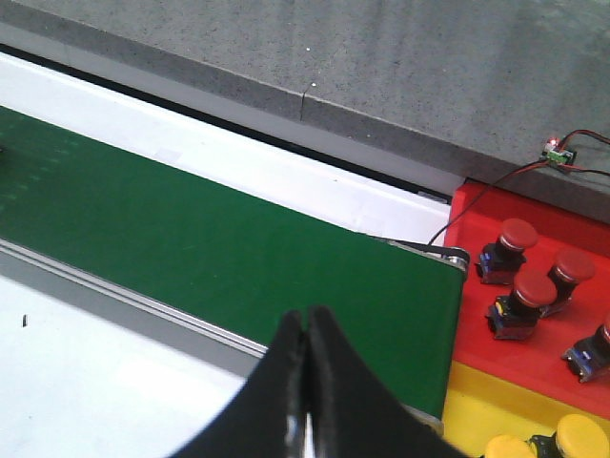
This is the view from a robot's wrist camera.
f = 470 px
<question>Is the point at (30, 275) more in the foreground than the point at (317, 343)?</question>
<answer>nope</answer>
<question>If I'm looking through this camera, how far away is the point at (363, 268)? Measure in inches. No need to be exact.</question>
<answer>about 17 inches</answer>
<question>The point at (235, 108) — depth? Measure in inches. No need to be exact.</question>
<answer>about 25 inches</answer>
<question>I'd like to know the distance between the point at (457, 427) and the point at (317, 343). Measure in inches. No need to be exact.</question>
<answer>about 15 inches</answer>
